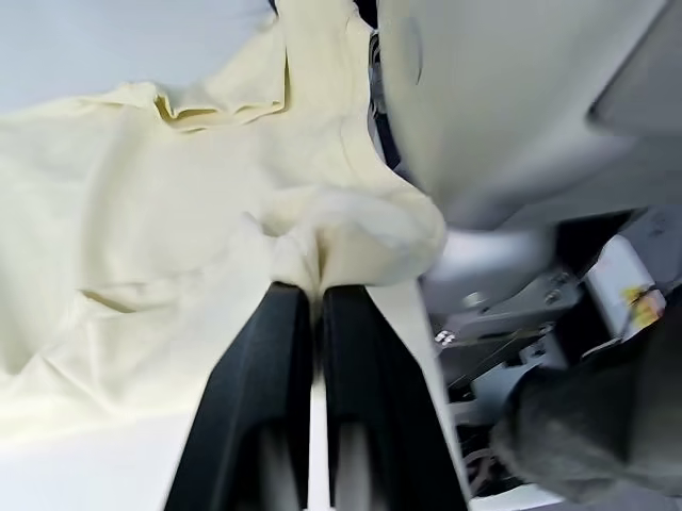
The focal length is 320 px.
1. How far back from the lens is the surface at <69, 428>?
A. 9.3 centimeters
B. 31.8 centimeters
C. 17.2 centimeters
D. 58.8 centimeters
C
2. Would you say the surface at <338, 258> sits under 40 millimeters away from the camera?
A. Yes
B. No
B
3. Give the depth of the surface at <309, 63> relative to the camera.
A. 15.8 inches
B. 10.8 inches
B
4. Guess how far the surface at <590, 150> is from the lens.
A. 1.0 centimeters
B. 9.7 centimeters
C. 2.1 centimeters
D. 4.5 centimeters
B
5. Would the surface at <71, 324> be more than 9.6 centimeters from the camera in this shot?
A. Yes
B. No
A
